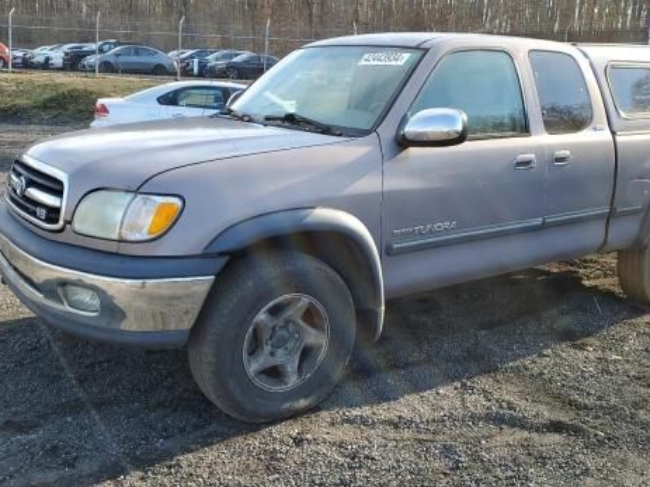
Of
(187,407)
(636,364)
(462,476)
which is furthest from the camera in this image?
(636,364)

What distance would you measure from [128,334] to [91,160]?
2.79 feet

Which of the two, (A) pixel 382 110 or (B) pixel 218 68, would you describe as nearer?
(A) pixel 382 110

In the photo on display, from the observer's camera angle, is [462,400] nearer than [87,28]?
Yes

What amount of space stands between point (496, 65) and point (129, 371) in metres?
2.80

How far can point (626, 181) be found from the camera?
16.7 ft

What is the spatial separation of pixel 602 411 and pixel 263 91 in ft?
9.24

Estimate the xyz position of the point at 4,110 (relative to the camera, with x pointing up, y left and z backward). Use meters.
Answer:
(3.48, 8.32, -19.99)

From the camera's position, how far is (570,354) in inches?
186

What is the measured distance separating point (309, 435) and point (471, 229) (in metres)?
1.51

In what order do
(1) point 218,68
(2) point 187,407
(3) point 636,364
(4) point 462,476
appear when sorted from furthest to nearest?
(1) point 218,68 → (3) point 636,364 → (2) point 187,407 → (4) point 462,476

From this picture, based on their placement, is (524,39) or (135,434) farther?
(524,39)

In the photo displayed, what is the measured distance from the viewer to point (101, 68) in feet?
112

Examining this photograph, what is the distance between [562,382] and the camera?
4.29 m

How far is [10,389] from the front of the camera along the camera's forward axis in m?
4.06

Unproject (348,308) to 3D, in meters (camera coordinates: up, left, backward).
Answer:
(-0.33, -0.12, -3.85)

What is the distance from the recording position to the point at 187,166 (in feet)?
11.2

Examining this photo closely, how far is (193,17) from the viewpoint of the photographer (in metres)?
51.8

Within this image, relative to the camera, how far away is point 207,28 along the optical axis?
38.6 meters

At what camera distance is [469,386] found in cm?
422

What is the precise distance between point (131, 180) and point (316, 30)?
1328 inches

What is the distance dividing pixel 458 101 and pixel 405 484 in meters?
2.17

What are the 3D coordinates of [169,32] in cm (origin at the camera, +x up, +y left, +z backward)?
(1005, 741, -3611)
